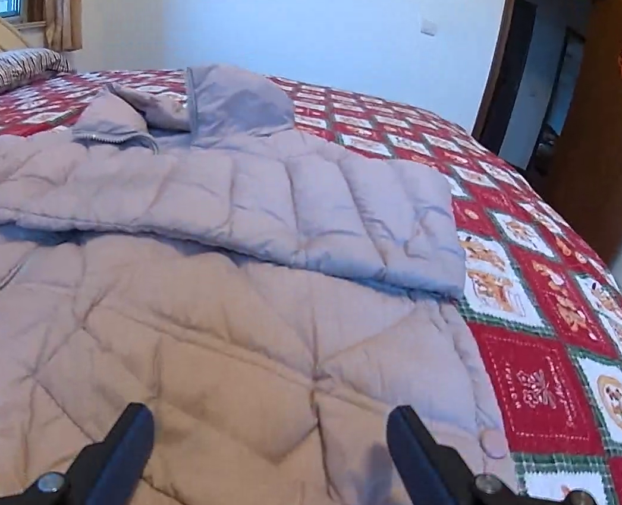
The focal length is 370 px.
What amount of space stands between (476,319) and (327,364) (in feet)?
0.467

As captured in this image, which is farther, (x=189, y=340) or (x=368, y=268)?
(x=368, y=268)

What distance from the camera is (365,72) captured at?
2006 millimetres

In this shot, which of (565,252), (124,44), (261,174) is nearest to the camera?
(261,174)

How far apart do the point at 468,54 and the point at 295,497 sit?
8.037ft

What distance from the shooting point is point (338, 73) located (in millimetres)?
2012

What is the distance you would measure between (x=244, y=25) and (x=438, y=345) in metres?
2.238

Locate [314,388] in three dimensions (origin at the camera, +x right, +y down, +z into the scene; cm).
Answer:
(0.2, 5.2, 13.3)

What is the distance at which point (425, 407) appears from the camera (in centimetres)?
13.2

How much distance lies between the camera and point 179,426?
4.04 inches

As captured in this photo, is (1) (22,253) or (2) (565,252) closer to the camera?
(1) (22,253)

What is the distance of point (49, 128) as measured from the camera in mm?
475

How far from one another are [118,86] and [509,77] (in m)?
3.973

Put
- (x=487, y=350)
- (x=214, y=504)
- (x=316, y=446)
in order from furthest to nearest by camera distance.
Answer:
(x=487, y=350)
(x=316, y=446)
(x=214, y=504)

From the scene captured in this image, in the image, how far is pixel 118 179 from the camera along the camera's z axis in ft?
0.777

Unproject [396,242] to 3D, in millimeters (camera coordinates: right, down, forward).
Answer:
(54, -8, 228)

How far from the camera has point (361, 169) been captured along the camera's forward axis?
30.2 centimetres

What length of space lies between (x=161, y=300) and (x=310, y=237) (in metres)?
0.098

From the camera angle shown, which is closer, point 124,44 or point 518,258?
point 518,258

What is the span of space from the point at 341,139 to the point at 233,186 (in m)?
0.347

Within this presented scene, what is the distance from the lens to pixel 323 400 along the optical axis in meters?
0.129

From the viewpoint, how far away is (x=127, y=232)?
0.187 metres

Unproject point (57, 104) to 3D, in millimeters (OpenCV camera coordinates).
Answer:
(-562, -377, 647)
